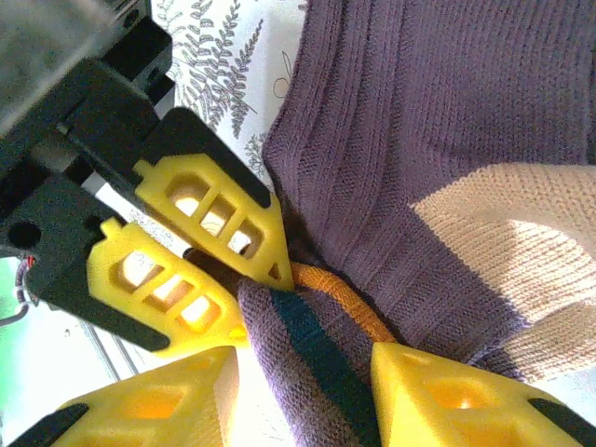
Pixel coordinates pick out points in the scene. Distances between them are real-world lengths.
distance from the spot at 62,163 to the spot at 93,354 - 27 cm
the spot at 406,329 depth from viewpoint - 10 cm
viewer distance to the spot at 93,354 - 30 cm
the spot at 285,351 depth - 10 cm
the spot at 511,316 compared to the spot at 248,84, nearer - The spot at 511,316
